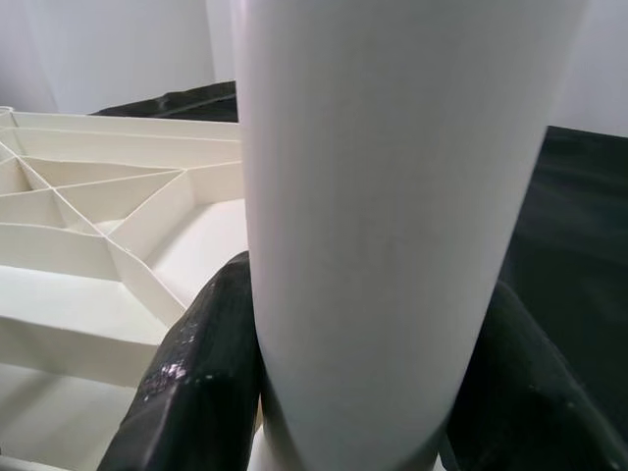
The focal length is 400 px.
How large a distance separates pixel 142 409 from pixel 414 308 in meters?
0.041

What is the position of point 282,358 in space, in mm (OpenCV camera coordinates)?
(-5, 20, 60)

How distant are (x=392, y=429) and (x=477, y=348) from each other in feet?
0.059

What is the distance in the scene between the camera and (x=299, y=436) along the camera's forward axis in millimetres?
62

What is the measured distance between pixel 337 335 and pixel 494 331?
26 millimetres

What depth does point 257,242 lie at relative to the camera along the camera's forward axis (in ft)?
0.187

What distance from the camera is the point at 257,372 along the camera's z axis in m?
0.064

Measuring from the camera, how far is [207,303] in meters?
0.065

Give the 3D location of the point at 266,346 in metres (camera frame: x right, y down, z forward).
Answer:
(-0.007, 0.019, 0.062)

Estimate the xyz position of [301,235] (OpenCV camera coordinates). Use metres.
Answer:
(-0.001, 0.001, 0.052)

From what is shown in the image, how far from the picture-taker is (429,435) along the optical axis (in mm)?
62

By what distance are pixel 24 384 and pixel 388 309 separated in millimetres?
202

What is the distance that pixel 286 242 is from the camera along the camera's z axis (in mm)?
54

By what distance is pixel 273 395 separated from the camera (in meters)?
0.064

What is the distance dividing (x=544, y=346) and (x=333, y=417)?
0.033 meters

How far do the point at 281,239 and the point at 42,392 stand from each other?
0.187 meters

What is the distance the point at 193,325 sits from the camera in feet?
0.201

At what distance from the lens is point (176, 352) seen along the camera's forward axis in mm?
59
